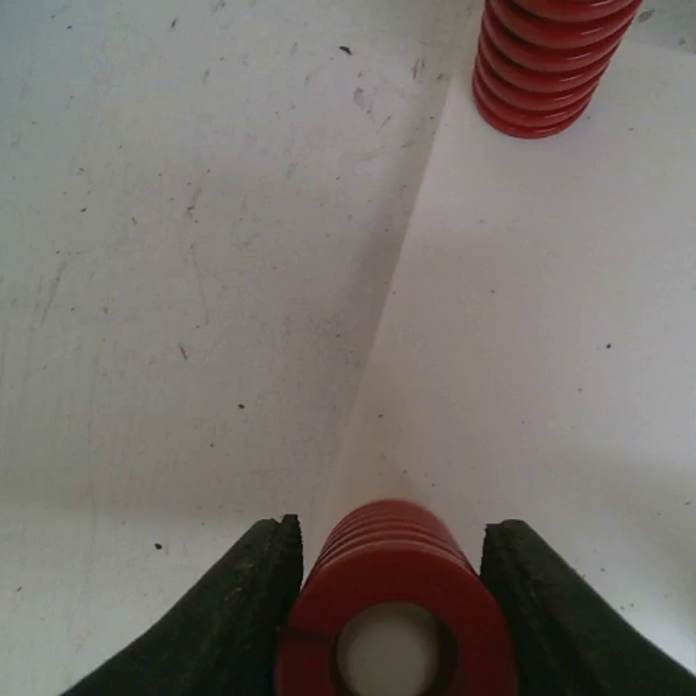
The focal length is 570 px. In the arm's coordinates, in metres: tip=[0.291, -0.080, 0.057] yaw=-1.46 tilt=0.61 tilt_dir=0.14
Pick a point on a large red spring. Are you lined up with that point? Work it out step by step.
Large red spring: pixel (399, 587)
Where the gripper would land, going straight down: (397, 553)
Offset right in the picture: about 0.001 m
Offset up in the picture: about -0.001 m
Picture right, in the arm's axes = (cos(yaw), sin(yaw)) = (cos(-1.46), sin(-1.46)) = (0.111, -0.994)
Picture up, in the arm's axes = (-sin(yaw), cos(yaw)) = (0.994, 0.111)
Move = offset right * picture right + offset up * picture up = 0.001 * (0.111, -0.994) + (-0.001) * (0.994, 0.111) = (-0.001, -0.001) m
Goal = tip + move = (0.291, -0.080) + (-0.001, -0.001) = (0.290, -0.081) m
Length of the move = sqrt((-0.001)^2 + (-0.001)^2) = 0.001 m
Lined up (within 0.02 m)? 0.001 < 0.02, so yes
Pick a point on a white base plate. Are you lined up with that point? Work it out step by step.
White base plate: pixel (618, 363)
Where the gripper would land, going straight down: (397, 553)
Offset right in the picture: about 0.051 m
Offset up in the picture: about 0.037 m
Picture right, in the arm's axes = (cos(yaw), sin(yaw)) = (cos(-1.46), sin(-1.46)) = (0.111, -0.994)
Picture up, in the arm's axes = (-sin(yaw), cos(yaw)) = (0.994, 0.111)
Move = offset right * picture right + offset up * picture up = 0.051 * (0.111, -0.994) + 0.037 * (0.994, 0.111) = (0.042, -0.047) m
Goal = tip + move = (0.291, -0.080) + (0.042, -0.047) = (0.333, -0.127) m
Length of the move = sqrt(0.042^2 + (-0.047)^2) = 0.063 m
Lined up (within 0.02 m)? 0.063 >= 0.02, so no
